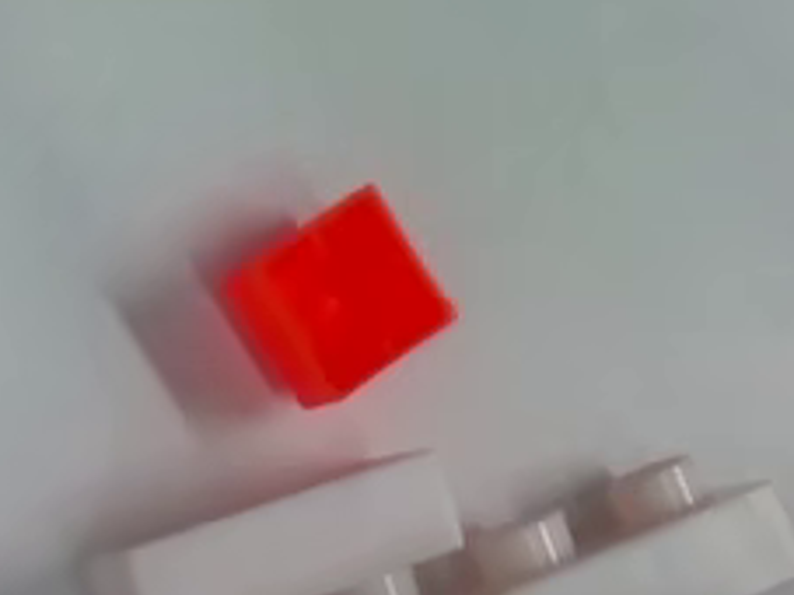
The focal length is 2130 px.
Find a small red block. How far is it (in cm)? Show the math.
Position in the image: (337, 299)
Opposite edges: (255, 356), (415, 249)
Apparent span = √((415 − 255)² + (356 − 249)²) = 192 px
Physical span ≈ 1.9 cm
Distance from the camera = focal length × physical span ÷ apparent span = 2130 × 1.9 ÷ 192 = 21.1 cm
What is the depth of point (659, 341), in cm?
22.6
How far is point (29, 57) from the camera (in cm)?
21.3
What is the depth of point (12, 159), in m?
0.210
